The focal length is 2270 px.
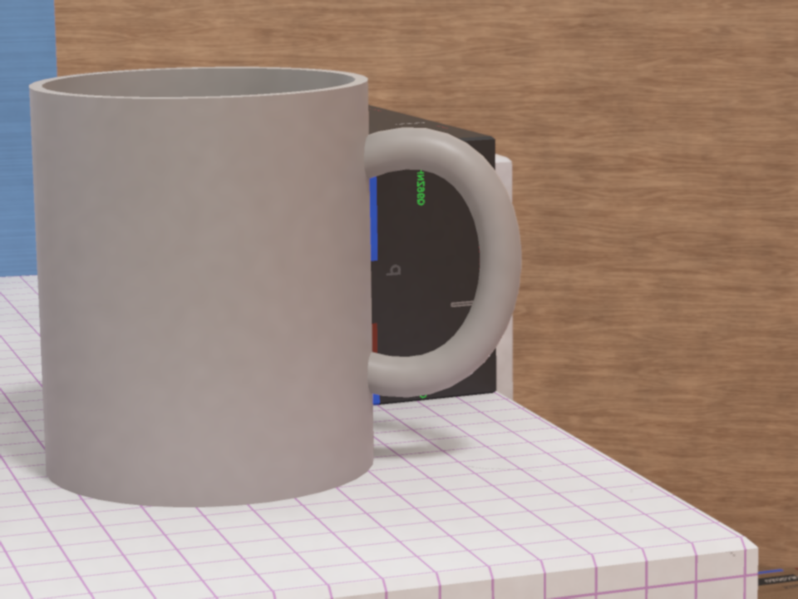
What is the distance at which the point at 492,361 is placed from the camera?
2.069ft

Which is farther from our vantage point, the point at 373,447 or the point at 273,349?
the point at 373,447

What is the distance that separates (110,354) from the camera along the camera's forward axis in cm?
52.2

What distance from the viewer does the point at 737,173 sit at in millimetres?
3343

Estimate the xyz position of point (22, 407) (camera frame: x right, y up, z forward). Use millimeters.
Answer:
(-104, -30, 624)

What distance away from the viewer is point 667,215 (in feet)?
11.080

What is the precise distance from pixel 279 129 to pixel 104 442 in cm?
8.4

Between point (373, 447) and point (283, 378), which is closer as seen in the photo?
point (283, 378)

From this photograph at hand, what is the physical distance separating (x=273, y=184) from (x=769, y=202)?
288.6cm

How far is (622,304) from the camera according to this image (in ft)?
11.211

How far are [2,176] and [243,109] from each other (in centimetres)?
32.9

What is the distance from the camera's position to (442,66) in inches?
134.20

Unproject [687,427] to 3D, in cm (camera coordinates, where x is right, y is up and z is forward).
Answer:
(43.6, -19.3, 343.0)

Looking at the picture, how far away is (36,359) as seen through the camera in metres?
0.685

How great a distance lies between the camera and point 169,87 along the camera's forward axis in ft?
1.909

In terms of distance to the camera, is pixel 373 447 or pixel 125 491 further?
pixel 373 447

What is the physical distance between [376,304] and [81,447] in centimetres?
11.2

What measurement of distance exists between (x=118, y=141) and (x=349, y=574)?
0.372 ft

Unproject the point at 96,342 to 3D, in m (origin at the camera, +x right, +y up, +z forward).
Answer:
(-0.070, -0.010, 0.523)

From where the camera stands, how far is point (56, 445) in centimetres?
54.2

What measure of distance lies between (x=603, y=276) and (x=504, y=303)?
2.885m
